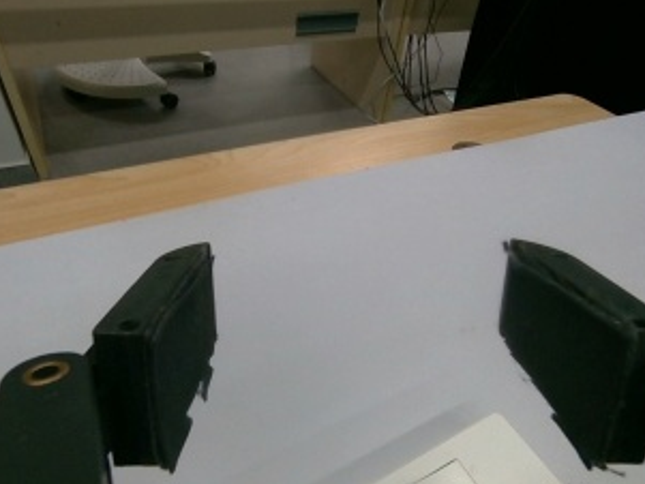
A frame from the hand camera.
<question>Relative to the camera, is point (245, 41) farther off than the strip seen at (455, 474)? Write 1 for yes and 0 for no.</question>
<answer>1</answer>
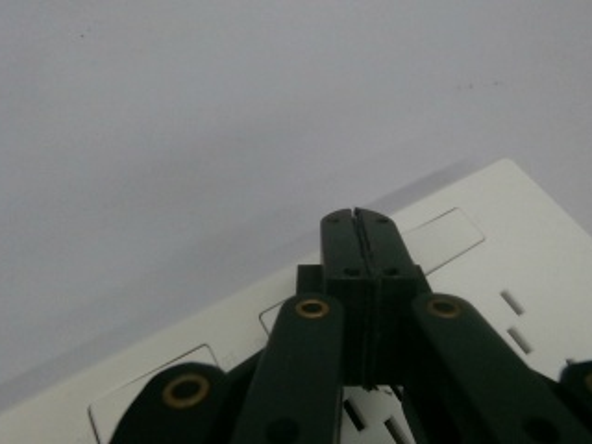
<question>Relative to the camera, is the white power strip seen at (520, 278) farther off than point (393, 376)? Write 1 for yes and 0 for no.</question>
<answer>1</answer>
